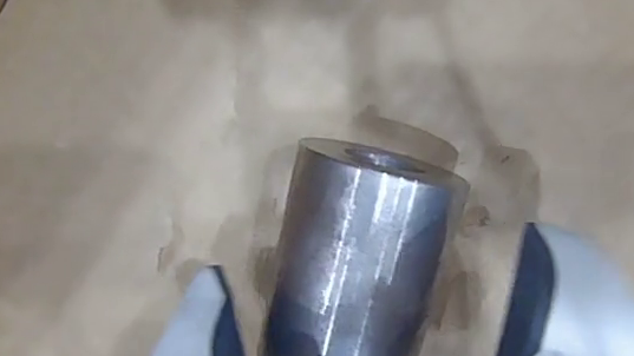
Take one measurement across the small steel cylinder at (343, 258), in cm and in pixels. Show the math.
True span ≈ 3.1 cm
Edge pixels: (277, 241), (437, 283)
Span in the image = sqrt((437 - 277)^2 + (283 - 241)^2) = 165 px
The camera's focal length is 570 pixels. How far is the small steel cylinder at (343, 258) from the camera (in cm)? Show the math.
Depth = focal length * true span / span in the image = 570 * 3.1 / 165 = 10.7 cm
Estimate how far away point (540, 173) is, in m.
0.142
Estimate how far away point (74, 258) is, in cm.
14.7
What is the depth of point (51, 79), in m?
0.133
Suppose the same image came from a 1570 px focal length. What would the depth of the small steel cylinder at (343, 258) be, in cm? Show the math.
Depth = focal length * true span / span in the image = 1570 * 3.1 / 165 = 29.5 cm
